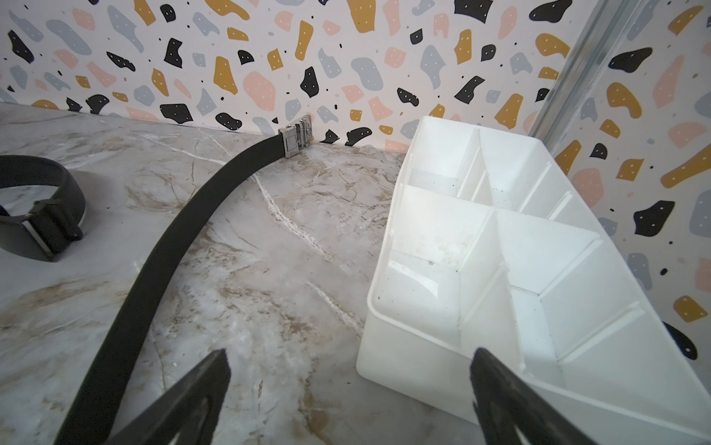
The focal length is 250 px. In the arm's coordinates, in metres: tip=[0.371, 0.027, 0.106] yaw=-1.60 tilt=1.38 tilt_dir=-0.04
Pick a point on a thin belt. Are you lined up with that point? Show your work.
Thin belt: at (173, 246)
Where the gripper would land if lowered straight down: (339, 438)
Error right in the picture ~ -0.154 m
Error up in the picture ~ 0.117 m
Picture right, in the arm's axes = (cos(yaw), sin(yaw)) = (cos(-1.60), sin(-1.60)) = (-0.029, -1.000)
Picture up, in the arm's axes = (-sin(yaw), cos(yaw)) = (1.000, -0.029)
Move = error right * picture right + error up * picture up = -0.154 * (-0.029, -1.000) + 0.117 * (1.000, -0.029) = (0.121, 0.151) m
New position = tip + move = (0.371, 0.027) + (0.121, 0.151) = (0.492, 0.178) m
Distance to move = sqrt(0.121**2 + 0.151**2) = 0.193 m
Lined up (within 0.02 m)? 0.193 >= 0.02, so no
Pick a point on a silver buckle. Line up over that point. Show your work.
Silver buckle: at (296, 138)
Where the gripper would land if lowered straight down: (339, 438)
Error right in the picture ~ -0.084 m
Error up in the picture ~ 0.337 m
Picture right, in the arm's axes = (cos(yaw), sin(yaw)) = (cos(-1.60), sin(-1.60)) = (-0.029, -1.000)
Picture up, in the arm's axes = (-sin(yaw), cos(yaw)) = (1.000, -0.029)
Move = error right * picture right + error up * picture up = -0.084 * (-0.029, -1.000) + 0.337 * (1.000, -0.029) = (0.339, 0.074) m
New position = tip + move = (0.371, 0.027) + (0.339, 0.074) = (0.710, 0.101) m
Distance to move = sqrt(0.339**2 + 0.074**2) = 0.347 m
Lined up before the move (within 0.02 m)? 0.347 >= 0.02, so no
